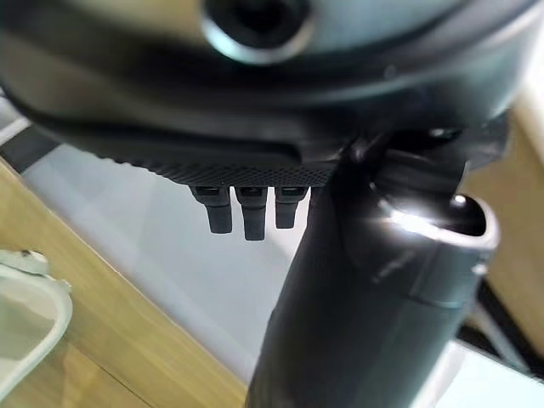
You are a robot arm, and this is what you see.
- The surface at 388,83 is how far from the camera in centimeters? Number only.
= 4.9
- what is distance of the surface at 359,362 to the camera
Give it in centimeters. Number only.
= 6.5
- The surface at 216,19 to the surface at 347,333, how far in centimeters? Number only.
= 7.2
- What's the camera depth reading for the surface at 484,25 in centimeters? Number only.
= 4.3
- Estimate depth: the surface at 176,151. Give it in centimeters. Number only.
= 6.3
- Which of these two is further from the camera: the surface at 216,19, the surface at 273,354?
= surface at 273,354
